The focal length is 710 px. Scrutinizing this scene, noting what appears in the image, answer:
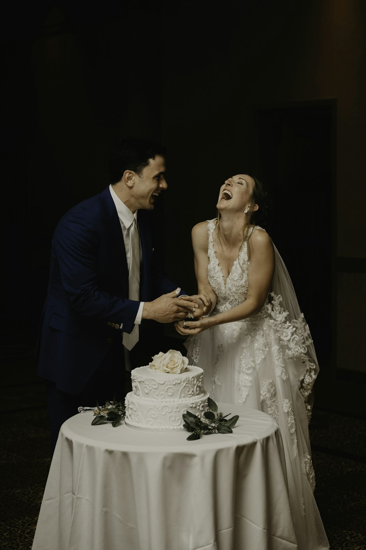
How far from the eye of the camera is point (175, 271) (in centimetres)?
808

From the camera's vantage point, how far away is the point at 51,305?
318 centimetres

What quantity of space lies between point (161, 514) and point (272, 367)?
3.86 feet

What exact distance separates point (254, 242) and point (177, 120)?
4.95 meters

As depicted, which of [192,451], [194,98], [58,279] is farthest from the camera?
[194,98]

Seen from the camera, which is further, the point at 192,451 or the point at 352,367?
the point at 352,367

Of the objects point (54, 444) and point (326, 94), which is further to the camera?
point (326, 94)

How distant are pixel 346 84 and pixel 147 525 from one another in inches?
197

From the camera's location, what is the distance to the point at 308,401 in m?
3.48

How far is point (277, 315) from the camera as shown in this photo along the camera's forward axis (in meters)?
3.35

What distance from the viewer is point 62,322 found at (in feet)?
10.2

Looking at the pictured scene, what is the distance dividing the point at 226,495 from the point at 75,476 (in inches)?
20.3

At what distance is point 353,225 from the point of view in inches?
253

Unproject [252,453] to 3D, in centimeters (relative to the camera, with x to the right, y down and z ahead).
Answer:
(23, 60, 239)

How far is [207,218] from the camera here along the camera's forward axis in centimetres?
762

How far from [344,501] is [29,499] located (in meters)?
1.71

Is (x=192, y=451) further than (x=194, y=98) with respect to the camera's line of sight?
No

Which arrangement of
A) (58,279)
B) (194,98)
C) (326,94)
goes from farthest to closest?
(194,98) → (326,94) → (58,279)

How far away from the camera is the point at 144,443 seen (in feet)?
7.68

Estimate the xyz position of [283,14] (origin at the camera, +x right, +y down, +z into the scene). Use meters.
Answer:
(0.94, -2.44, 6.71)

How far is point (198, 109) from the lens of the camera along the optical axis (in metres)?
7.67

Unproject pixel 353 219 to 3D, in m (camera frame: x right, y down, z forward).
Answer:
(1.52, -0.50, 6.40)
